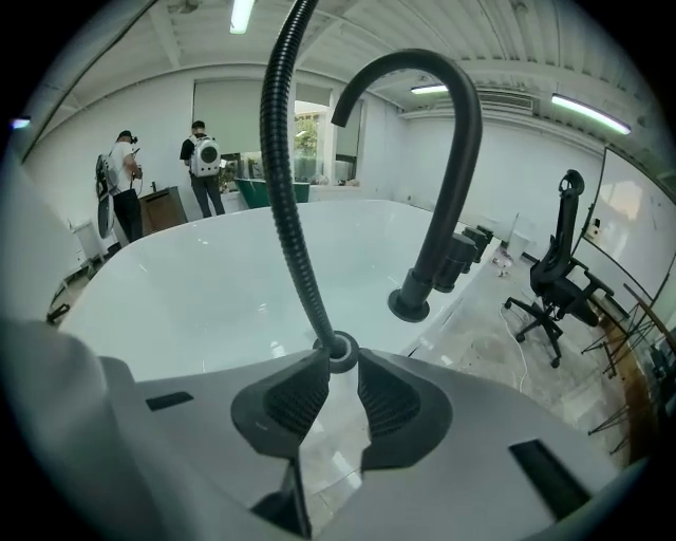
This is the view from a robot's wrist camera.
Please tell me the depth of the bathtub near [210, 275] as seen from the camera. I need it in meters. Answer in a sentence. The bathtub near [210, 275] has a depth from the camera of 0.58 m.
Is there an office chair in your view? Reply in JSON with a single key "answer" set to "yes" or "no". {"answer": "yes"}
For this image, determine the depth of the point at [425, 172]. I need it in meters. Answer in a sentence. The point at [425, 172] appears at a camera distance of 3.43 m.
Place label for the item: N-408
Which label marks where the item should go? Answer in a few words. N-408
Find the depth of the point at [286, 303]. I need it in meters. Answer in a sentence. The camera sees the point at [286, 303] at a depth of 0.80 m.
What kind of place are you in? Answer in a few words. An indoor room with white walls
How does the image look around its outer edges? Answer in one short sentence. The corners are dark and the view is curved, as with a fisheye lens.
